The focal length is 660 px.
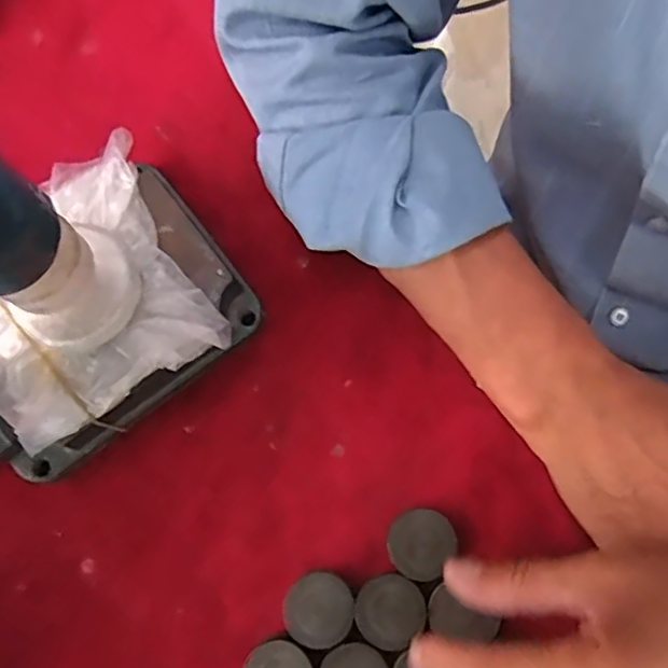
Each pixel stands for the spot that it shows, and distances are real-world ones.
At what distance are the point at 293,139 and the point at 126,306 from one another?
110mm

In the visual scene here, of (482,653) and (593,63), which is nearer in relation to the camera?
(482,653)

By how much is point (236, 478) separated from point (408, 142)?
185 millimetres

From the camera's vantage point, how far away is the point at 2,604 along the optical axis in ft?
1.05

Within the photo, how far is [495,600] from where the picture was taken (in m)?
0.26

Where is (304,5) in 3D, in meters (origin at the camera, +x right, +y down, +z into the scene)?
(-0.013, -0.141, 0.282)

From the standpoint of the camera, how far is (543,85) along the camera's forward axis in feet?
1.06

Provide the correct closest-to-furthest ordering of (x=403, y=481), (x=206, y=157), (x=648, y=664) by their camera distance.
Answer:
(x=648, y=664) → (x=403, y=481) → (x=206, y=157)

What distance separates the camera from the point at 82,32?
386mm

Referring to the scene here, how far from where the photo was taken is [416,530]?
0.31 meters

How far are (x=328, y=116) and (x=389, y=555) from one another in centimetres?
21.1

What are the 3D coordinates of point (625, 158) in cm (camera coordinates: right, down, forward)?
(15.6, -9.4, 35.2)

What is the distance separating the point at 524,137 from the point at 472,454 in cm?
17.1

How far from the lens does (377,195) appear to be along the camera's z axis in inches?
11.74

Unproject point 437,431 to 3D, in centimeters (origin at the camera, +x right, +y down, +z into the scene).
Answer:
(5.3, 5.0, 33.7)

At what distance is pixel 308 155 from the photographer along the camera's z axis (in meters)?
0.31

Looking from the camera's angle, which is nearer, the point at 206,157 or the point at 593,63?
the point at 593,63

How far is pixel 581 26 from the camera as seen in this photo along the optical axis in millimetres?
297

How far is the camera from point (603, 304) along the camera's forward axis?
1.338 feet

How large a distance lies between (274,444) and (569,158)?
0.22 meters

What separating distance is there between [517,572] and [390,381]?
0.12 m

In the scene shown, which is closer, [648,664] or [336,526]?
[648,664]

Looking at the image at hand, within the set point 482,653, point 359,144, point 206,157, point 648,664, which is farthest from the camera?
point 206,157
